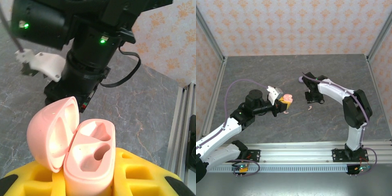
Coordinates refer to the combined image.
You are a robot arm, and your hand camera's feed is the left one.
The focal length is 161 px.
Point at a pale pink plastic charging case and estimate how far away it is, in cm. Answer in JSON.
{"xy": [82, 151], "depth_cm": 7.0}
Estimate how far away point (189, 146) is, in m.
0.414
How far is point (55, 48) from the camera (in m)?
0.192
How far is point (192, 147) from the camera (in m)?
0.409
